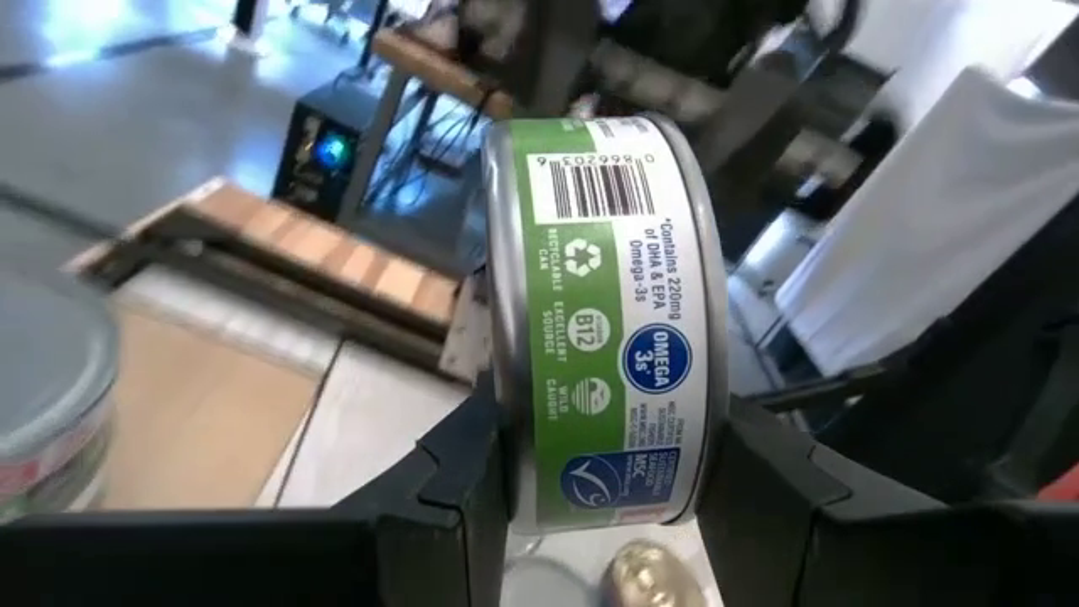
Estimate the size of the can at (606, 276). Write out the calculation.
Actual size ≈ 6.8 cm
Edges: (599, 119), (618, 524)
Size in the image = sqrt((618 - 599)^2 + (524 - 119)^2) = 405 px
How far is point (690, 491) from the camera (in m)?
0.09
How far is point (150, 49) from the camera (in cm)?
265.2
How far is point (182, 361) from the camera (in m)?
0.26
